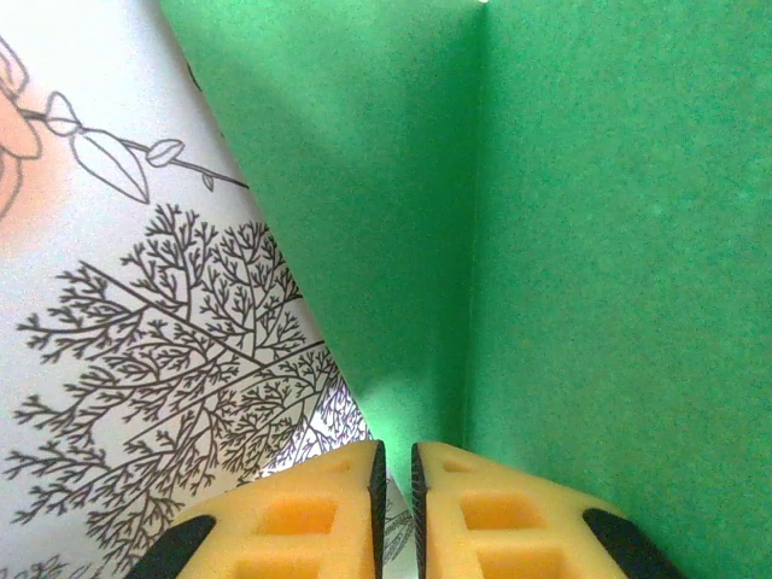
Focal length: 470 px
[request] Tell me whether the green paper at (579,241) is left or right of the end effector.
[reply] Right!
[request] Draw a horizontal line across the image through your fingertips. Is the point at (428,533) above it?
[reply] No
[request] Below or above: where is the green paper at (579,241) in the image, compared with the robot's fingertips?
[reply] Above
